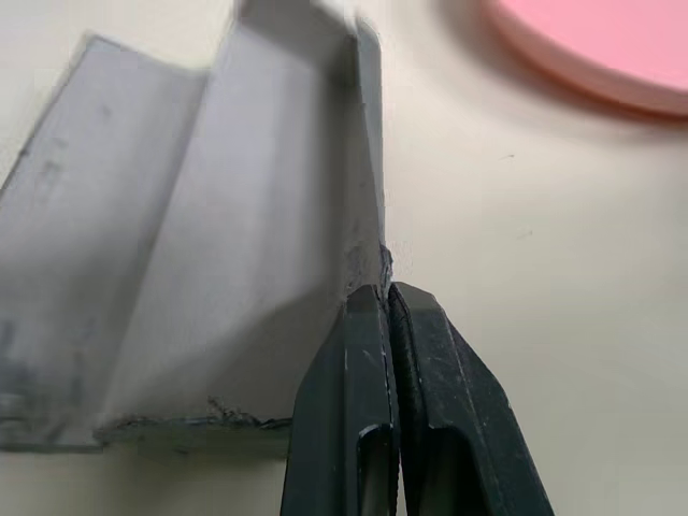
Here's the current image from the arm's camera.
How far is pixel [450, 43] from pixel [235, 96] in centimeters? Leave out the unit.
Answer: 12.5
please estimate depth for pixel [611, 140]
Measure in centimeters. Leave out the unit.
Answer: 18.3
Need depth of pixel [280, 278] from the camera. Measure in centimeters. Leave out the unit.
Answer: 11.8
Depth-wise, which is further back, pixel [286, 244] or pixel [235, 96]?
Answer: pixel [235, 96]
Estimate the camera's range to pixel [434, 305]. Measure in centimeters. Leave out the unit.
Answer: 7.7
Please report the distance between the lens and pixel [98, 160]. Measure in centimeters. Leave out the unit.
Answer: 13.0
Estimate how far from the lens pixel [450, 43] is. Measure in centimeters. Leave out the unit.
Answer: 21.6
how far between pixel [611, 140] and pixel [434, 305]
Measure in centimeters. Leave out the unit.
Answer: 15.8
